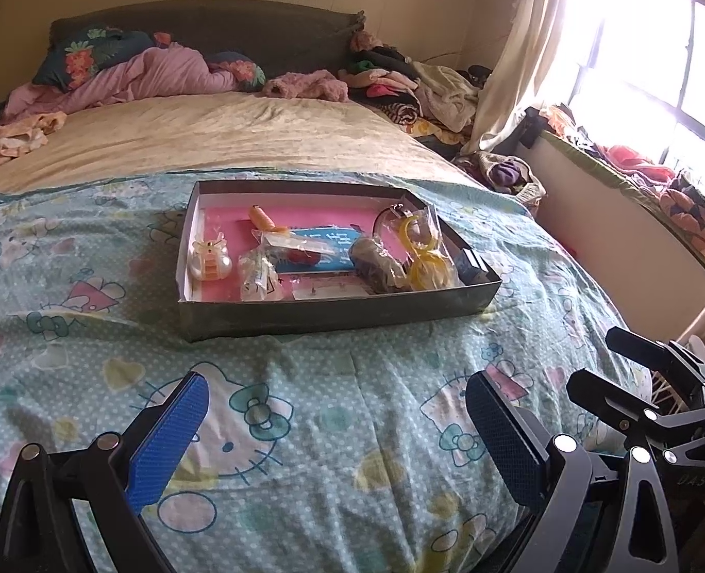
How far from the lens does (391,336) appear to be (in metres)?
0.28

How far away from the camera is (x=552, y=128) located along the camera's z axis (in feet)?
5.07

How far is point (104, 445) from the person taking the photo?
2.15 inches

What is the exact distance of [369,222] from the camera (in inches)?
16.61

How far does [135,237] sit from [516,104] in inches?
77.45

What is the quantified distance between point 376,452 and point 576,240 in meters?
1.83

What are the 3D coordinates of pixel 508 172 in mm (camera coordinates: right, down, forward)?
(840, -609, 1477)

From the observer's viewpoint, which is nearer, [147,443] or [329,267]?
[147,443]

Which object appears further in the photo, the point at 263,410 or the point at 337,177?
the point at 337,177

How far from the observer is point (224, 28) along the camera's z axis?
1327 mm

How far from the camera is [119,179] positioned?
37.8 cm

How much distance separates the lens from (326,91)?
51.96 inches

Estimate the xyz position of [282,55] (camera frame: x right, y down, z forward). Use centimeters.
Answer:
(-41.1, -143.9, 155.9)

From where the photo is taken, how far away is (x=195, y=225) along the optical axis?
319mm

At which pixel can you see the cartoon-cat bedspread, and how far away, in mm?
(284,425), 188 mm

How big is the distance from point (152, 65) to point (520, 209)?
1517 mm

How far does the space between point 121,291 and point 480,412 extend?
0.928ft

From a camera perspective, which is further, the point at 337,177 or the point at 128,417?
the point at 337,177
